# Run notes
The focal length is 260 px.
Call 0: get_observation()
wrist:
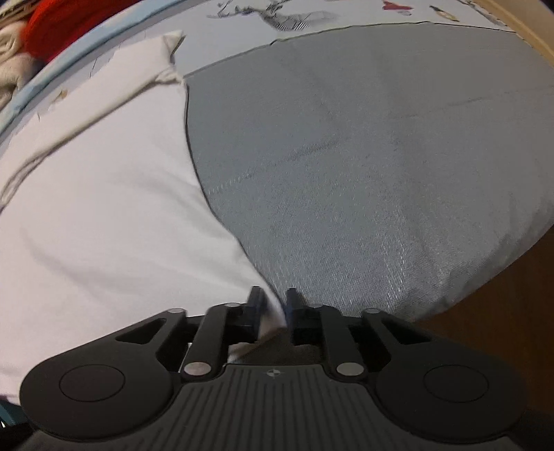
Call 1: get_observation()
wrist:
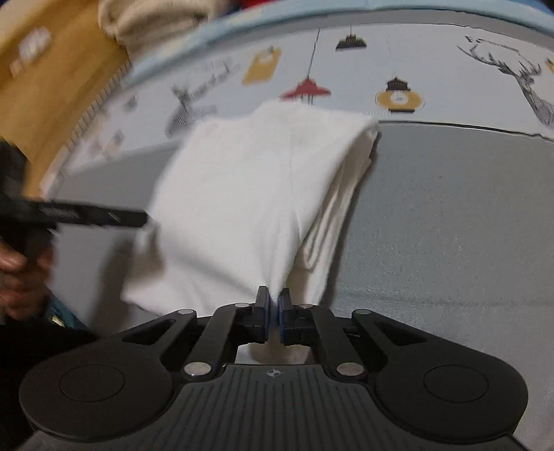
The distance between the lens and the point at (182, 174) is 260 millimetres.
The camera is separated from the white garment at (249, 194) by 205 millimetres.
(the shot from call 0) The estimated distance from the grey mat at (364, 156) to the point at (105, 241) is 256 millimetres.
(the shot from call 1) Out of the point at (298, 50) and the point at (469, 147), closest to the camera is the point at (469, 147).
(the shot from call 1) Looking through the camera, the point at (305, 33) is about 434 millimetres away.
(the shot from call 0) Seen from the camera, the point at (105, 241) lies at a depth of 216 millimetres.
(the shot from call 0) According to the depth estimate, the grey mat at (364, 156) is 211 millimetres from the camera.
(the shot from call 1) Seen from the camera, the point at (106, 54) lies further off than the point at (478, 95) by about 551 millimetres.
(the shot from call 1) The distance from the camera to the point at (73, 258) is 419 millimetres.
